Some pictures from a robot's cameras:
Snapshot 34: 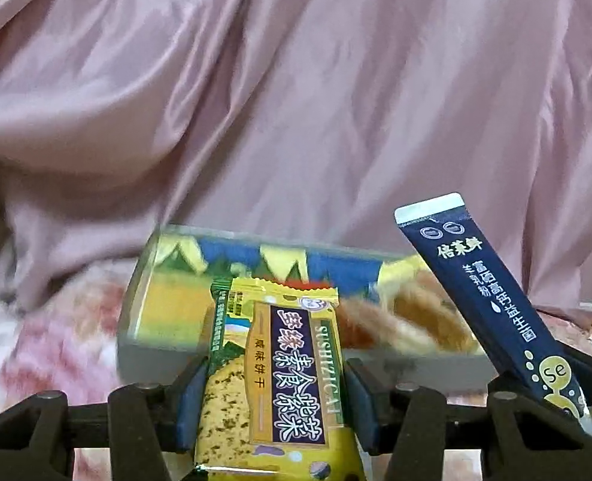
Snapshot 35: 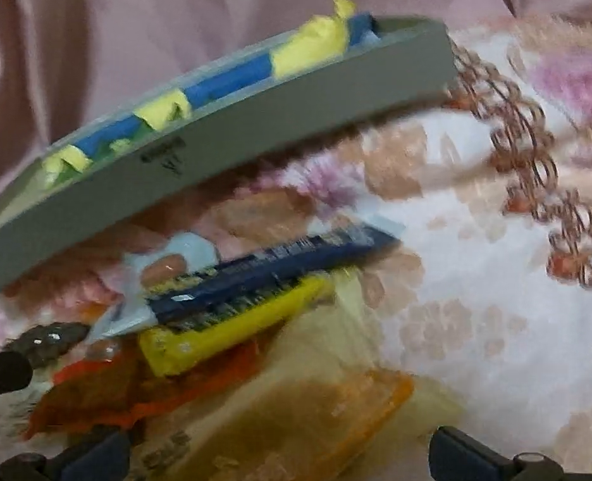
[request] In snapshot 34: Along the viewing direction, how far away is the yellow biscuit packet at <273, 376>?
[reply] I'd estimate 14.0 cm.
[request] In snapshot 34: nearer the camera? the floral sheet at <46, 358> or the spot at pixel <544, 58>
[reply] The nearer one is the floral sheet at <46, 358>.
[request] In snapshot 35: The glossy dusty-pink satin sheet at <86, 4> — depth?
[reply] It's 49.0 cm away.
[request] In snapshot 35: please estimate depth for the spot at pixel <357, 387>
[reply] 15.5 cm, roughly.
